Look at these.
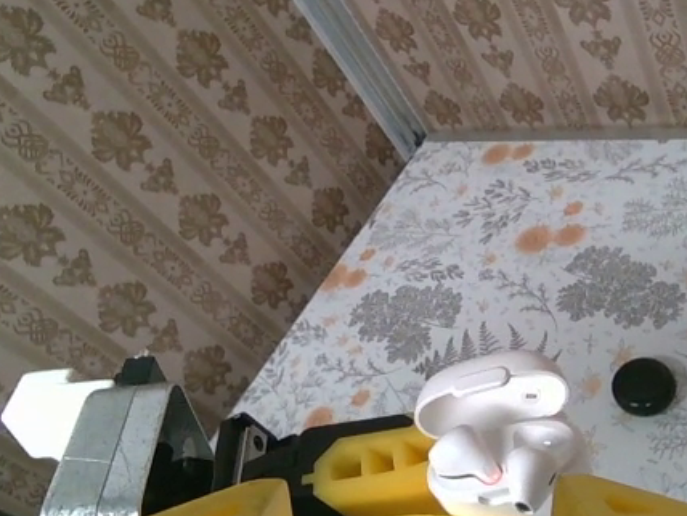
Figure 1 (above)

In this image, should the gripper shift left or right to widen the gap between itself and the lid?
Left.
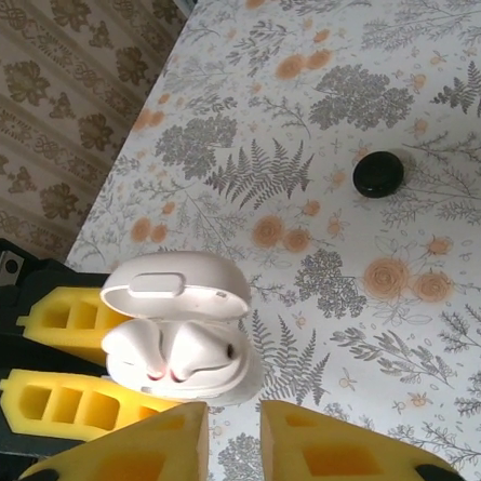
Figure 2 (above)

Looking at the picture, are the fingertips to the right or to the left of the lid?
Right.
